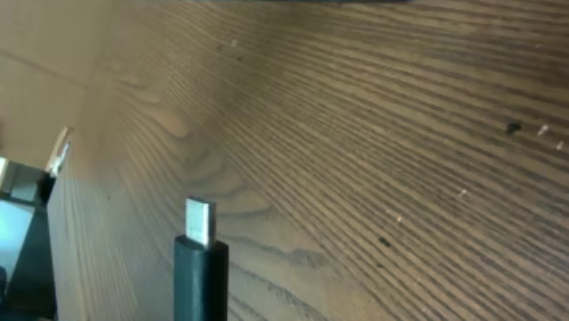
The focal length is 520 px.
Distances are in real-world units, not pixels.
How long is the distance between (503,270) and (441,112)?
57mm

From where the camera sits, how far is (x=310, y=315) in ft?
0.65

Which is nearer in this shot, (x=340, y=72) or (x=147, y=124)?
(x=340, y=72)

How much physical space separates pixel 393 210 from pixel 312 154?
0.188 feet

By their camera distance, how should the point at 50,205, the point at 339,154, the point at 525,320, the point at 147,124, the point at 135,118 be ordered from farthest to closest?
the point at 50,205
the point at 135,118
the point at 147,124
the point at 339,154
the point at 525,320

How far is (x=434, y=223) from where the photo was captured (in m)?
0.17

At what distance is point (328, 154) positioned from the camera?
0.22 metres

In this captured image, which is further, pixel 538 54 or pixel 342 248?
pixel 342 248

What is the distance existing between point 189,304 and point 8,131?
0.75 metres

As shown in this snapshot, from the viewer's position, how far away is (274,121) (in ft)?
0.87

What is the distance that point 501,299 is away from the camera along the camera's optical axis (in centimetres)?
14.0

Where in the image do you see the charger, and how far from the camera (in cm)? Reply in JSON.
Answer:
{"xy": [199, 288], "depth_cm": 8.5}

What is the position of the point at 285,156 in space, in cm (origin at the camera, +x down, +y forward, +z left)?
(-0.2, 24.6, 0.1)

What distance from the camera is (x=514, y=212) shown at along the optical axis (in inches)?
5.73

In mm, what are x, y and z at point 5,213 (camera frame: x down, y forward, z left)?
(397, 3610, 2096)

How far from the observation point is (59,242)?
24.70 inches

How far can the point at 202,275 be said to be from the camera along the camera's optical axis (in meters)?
0.09
